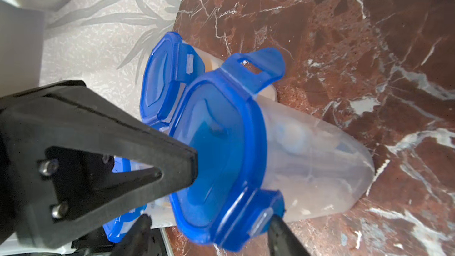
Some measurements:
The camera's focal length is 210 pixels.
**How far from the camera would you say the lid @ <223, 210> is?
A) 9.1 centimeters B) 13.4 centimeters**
A)

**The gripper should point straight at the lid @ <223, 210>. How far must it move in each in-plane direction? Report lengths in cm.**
0.6 centimeters right / 0.9 centimeters up

